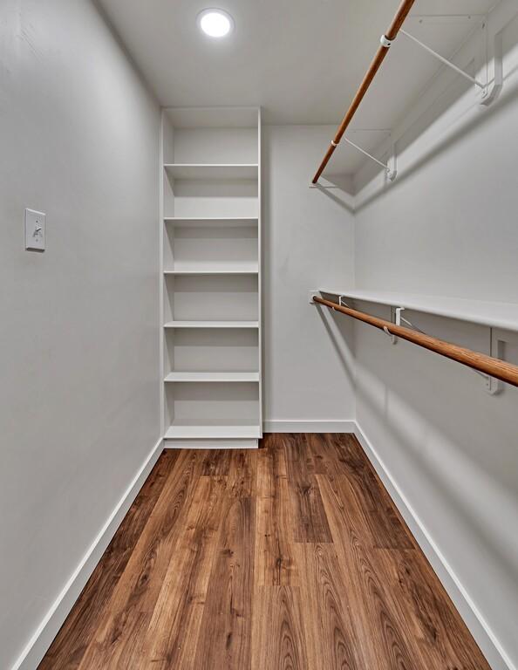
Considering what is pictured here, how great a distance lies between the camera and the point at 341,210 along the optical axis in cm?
269

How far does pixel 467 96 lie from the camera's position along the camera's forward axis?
124cm

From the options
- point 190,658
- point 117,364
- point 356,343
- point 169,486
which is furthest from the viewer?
point 356,343

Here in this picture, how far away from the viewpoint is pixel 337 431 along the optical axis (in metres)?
2.77

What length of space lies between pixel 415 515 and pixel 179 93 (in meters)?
2.53

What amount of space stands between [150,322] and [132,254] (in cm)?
46

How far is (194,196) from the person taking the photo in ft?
8.73

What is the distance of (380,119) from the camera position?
1.78m

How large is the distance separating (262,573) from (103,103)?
1.94 m

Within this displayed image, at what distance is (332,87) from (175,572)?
2505 millimetres

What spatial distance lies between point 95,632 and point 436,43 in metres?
2.23

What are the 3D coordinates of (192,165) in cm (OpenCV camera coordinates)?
(-41, -105, 234)

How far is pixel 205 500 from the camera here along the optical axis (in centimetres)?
191

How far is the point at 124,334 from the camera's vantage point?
5.85ft

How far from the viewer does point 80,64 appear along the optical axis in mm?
1352

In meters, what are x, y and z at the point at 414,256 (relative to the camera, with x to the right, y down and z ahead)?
(0.69, -0.34, 1.67)

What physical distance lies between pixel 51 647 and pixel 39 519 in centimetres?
40

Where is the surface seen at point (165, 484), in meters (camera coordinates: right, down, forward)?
(-0.51, 0.82, 2.07)

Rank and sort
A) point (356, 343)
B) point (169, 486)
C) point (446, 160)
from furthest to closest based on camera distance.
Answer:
point (356, 343), point (169, 486), point (446, 160)

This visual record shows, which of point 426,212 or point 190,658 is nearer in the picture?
point 190,658

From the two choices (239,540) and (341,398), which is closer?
(239,540)

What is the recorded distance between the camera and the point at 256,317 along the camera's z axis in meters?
2.71

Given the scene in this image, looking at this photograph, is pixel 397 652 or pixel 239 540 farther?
pixel 239 540
